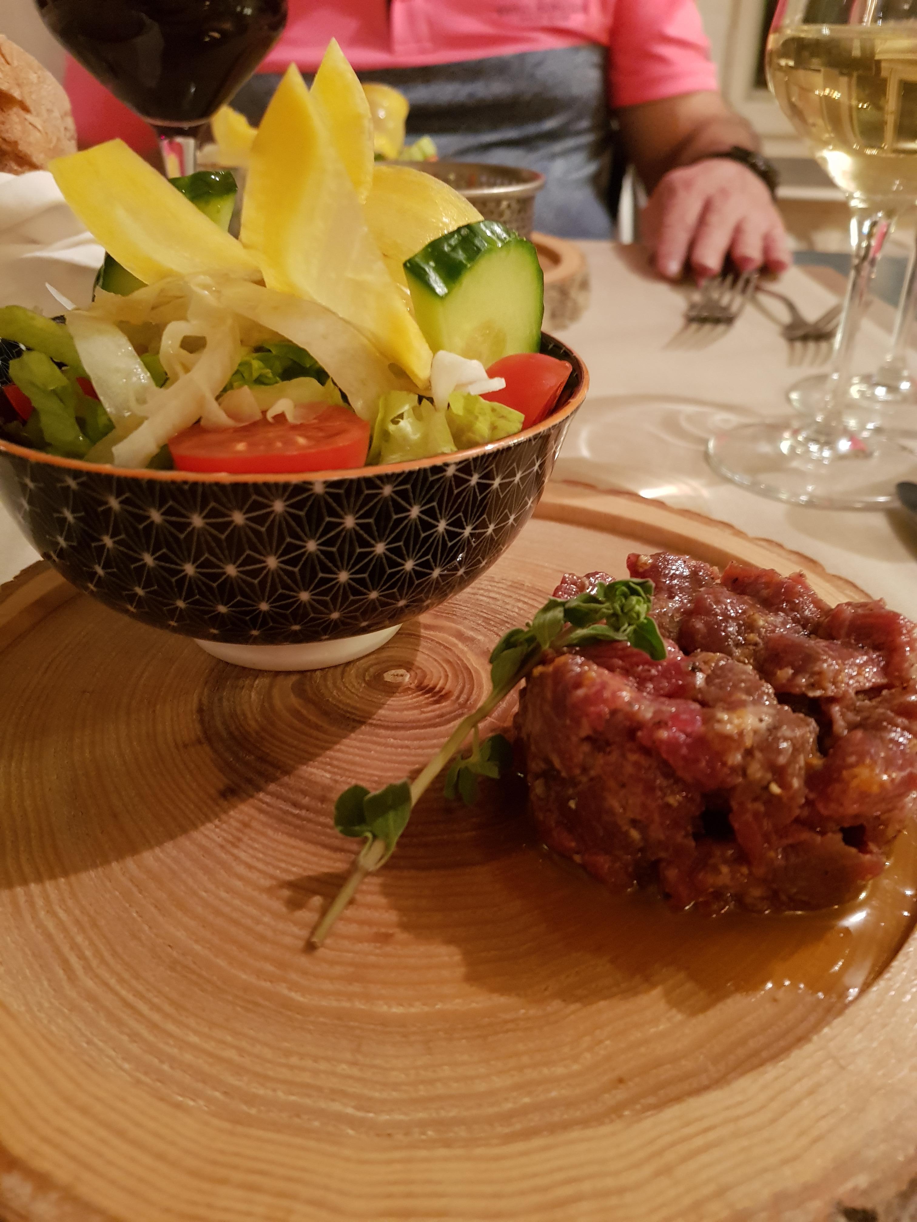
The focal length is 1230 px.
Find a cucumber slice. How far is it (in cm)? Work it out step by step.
Location: (478, 292)
Opposite edges: (429, 242), (537, 351)
Size in the image = sqrt((537 - 429)^2 + (351 - 242)^2) = 153 px
Real size ≈ 3.9 cm
Depth = focal length * real size / size in the image = 1230 * 3.9 / 153 = 31.4 cm
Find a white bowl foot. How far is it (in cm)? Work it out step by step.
Location: (300, 653)
Opposite edges: (202, 648), (393, 636)
Size in the image = sqrt((393 - 202)^2 + (648 - 636)^2) = 191 px
Real size ≈ 5.4 cm
Depth = focal length * real size / size in the image = 1230 * 5.4 / 191 = 34.8 cm
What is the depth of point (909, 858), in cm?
29.3
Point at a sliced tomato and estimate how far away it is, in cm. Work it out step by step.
Location: (277, 444)
Opposite edges: (171, 453), (367, 439)
Size in the image = sqrt((367 - 171)^2 + (453 - 439)^2) = 196 px
Real size ≈ 4.7 cm
Depth = focal length * real size / size in the image = 1230 * 4.7 / 196 = 29.5 cm
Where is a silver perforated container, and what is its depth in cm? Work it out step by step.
Location: (492, 189)
Opposite edges: (405, 163), (533, 207)
Size in the image = sqrt((533 - 405)^2 + (207 - 163)^2) = 135 px
Real size ≈ 7.1 cm
Depth = focal length * real size / size in the image = 1230 * 7.1 / 135 = 64.7 cm
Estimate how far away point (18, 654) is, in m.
0.37
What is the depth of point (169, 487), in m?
0.28
